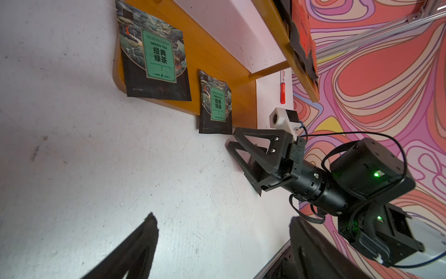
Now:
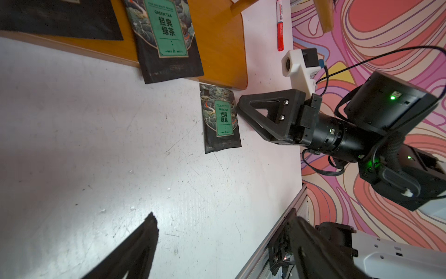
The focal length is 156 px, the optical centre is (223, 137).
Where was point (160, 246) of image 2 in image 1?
[188, 244]
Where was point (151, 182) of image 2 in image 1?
[188, 192]
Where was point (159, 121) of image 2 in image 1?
[197, 150]
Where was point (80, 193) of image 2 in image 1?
[152, 190]
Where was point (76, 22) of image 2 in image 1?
[170, 91]
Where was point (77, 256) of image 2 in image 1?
hidden
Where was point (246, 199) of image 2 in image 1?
[250, 225]
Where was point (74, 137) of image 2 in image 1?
[155, 154]
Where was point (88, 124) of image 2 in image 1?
[163, 147]
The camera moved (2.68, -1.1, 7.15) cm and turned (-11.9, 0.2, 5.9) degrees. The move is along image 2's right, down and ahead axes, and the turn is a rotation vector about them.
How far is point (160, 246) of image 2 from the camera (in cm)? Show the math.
In image 1: (188, 244)
Lens distortion: small, but non-square pixels can throw off triangulation
Depth by eye ≈ 15.5 cm
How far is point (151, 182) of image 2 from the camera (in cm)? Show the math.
In image 1: (188, 192)
Lens distortion: small
Corrected for the turn = (188, 192) rotated by (11.9, -0.2, -5.9) degrees = (193, 161)
Disparity in x = 193 - 151 = 42 px
Pixels from centre = 193 - 223 = -30 px
Depth = (focal length × move right - pixels from centre × move ahead) / disparity = (156 × 2.68 - (-30) × 7.15) / 42 = (418.08 - (-214.5)) / 42 = 632.58 / 42 = 15.1 cm
